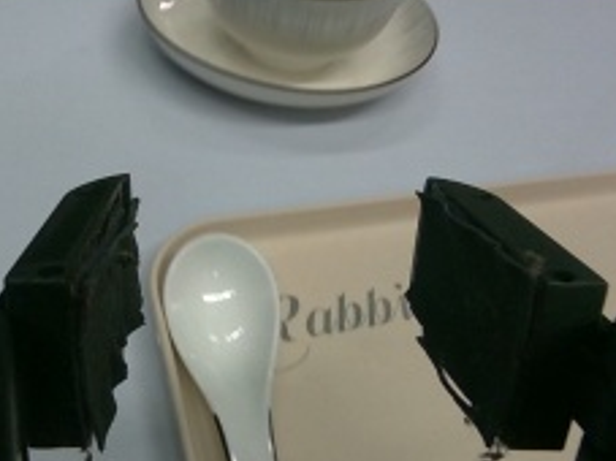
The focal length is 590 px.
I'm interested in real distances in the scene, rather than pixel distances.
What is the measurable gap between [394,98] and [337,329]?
0.17 meters

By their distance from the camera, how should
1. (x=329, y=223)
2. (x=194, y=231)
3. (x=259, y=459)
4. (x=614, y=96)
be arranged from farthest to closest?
(x=614, y=96)
(x=329, y=223)
(x=194, y=231)
(x=259, y=459)

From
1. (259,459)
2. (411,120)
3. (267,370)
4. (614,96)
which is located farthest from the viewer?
(614,96)

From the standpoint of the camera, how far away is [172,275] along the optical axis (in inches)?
8.85

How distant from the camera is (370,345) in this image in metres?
0.24

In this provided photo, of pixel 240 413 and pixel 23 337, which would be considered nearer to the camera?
pixel 23 337

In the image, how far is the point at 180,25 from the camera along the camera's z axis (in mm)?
347

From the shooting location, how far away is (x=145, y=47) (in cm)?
34.7

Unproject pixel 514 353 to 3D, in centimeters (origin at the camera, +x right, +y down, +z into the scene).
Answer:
(2.6, 1.6, 8.2)

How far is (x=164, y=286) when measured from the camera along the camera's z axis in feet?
0.73

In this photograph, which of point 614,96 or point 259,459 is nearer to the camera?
point 259,459

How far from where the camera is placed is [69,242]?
0.252 ft

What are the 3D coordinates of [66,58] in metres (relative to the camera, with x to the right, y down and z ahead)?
(-0.141, -0.101, 0.324)

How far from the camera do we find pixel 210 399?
0.20m

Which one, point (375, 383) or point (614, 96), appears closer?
point (375, 383)

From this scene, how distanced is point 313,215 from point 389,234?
0.04 m

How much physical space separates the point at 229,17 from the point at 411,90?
0.12m

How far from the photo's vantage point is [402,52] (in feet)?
1.17

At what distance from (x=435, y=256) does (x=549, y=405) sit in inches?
1.07

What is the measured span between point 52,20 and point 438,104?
0.24m

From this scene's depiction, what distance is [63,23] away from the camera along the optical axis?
0.35 meters

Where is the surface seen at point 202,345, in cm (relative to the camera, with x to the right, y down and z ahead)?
(-3.9, 4.2, 21.3)

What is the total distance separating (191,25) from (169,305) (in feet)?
0.67
